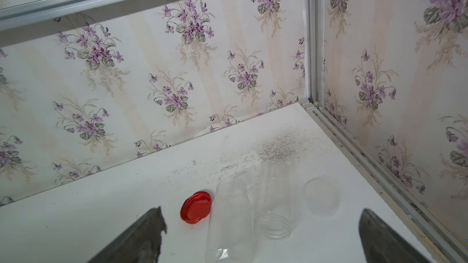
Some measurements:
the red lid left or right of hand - Left
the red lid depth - 41.1 cm
